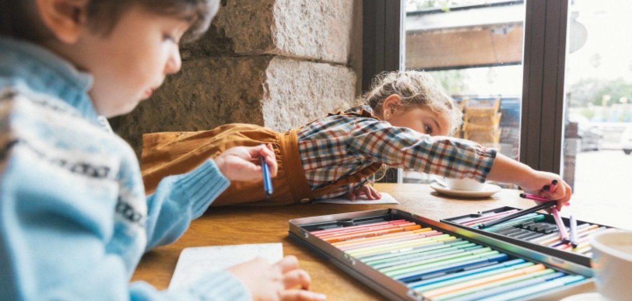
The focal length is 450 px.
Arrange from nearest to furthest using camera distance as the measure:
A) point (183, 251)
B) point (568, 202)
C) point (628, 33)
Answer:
point (183, 251) → point (568, 202) → point (628, 33)

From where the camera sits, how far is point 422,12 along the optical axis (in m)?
1.92

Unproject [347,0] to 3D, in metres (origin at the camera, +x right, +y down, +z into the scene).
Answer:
(0.13, -0.61, 1.82)

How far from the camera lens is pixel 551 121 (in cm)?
167

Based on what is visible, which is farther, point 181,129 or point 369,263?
point 181,129

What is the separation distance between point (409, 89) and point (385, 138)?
40 centimetres

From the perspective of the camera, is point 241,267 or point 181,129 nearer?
point 241,267

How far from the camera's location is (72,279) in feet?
1.03

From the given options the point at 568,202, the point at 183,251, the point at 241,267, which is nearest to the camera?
the point at 241,267

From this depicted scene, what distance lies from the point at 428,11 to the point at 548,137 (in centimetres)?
71

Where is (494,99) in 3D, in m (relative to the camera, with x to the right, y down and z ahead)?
(0.74, -0.21, 1.85)

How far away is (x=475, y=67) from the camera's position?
6.16ft

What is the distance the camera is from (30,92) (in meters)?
0.34

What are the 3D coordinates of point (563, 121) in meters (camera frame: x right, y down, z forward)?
(0.92, -0.11, 1.66)

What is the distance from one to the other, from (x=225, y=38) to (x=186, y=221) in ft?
3.01

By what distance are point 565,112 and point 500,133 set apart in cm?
28

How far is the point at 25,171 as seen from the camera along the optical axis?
297mm

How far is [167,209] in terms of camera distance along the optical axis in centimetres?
59

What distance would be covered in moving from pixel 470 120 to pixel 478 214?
142 centimetres

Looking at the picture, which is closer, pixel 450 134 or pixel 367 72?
pixel 450 134

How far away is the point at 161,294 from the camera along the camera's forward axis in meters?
0.39

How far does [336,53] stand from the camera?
5.69 ft

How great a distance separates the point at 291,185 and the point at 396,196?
283mm
